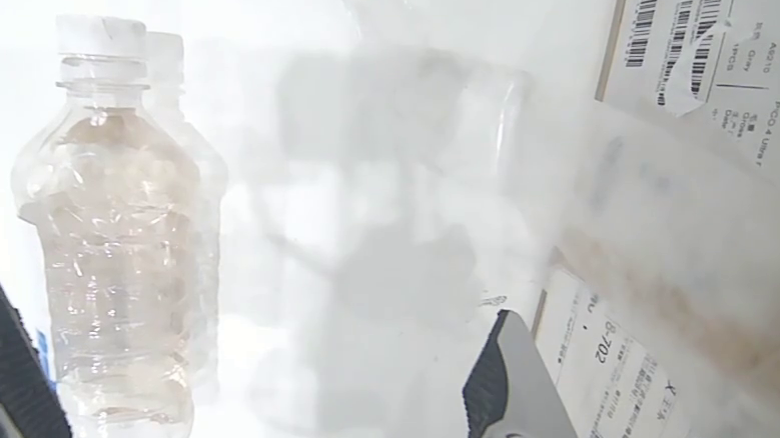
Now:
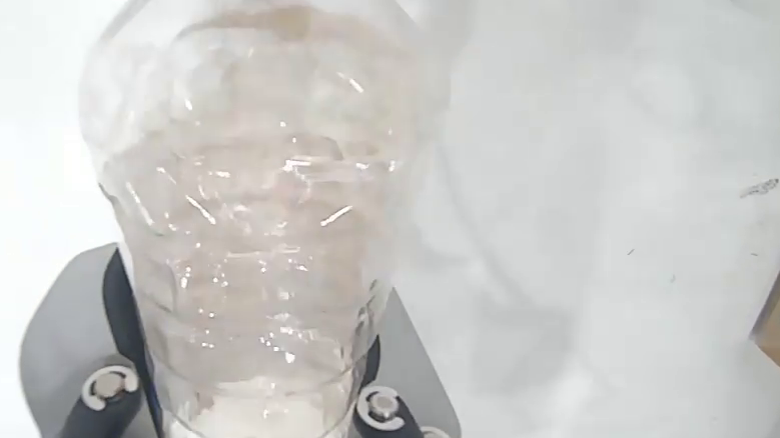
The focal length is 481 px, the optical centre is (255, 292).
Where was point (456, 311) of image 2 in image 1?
[279, 360]
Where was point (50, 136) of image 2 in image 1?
[9, 196]
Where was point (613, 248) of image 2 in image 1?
[388, 330]
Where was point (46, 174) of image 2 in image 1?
[2, 219]
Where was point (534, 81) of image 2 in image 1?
[321, 210]
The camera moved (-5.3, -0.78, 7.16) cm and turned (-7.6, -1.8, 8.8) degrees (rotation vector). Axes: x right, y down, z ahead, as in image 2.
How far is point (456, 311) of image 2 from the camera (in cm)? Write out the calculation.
Same point in image 1: (279, 360)
Lens distortion: small
Without the rotation = (279, 360) rotated by (7.6, 1.8, -8.8) degrees = (299, 290)
Parallax in x = 299 - 456 = -157 px
Pixels from centre = 299 - 255 = 44 px
Depth = (focal length * move right - pixels from centre * move ahead) / parallax = (481 * (-5.3) - 44 * 7.16) / (-157) = (-2549.3 - 315.04) / (-157) = -2864.34 / (-157) = 18.2 cm
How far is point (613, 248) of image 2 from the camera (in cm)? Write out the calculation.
Same point in image 1: (388, 330)
Lens distortion: too large to triangulate
Estimated depth: about 16.4 cm
